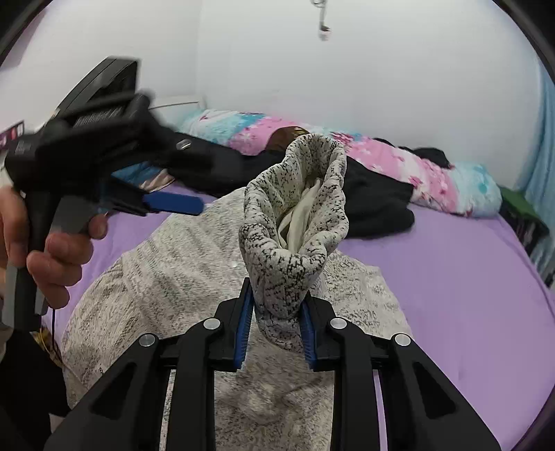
### Has pixel (350, 74) got more than 70 centimetres of space between it and the camera? Return JSON.
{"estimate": true}

### What depth would a depth sensor at the camera report for pixel (401, 76)? In cm, please. Return JSON.
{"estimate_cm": 84.0}

### What's the camera depth reading for pixel (364, 66)? In cm, please. Return JSON.
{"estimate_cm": 89.8}

### From the camera, how far is pixel (270, 324)? In cm, please. Return JSON.
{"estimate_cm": 10.7}

### Is the distance from the camera to pixel (298, 146) greater than the distance to pixel (179, 123)? Return JSON.
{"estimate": false}

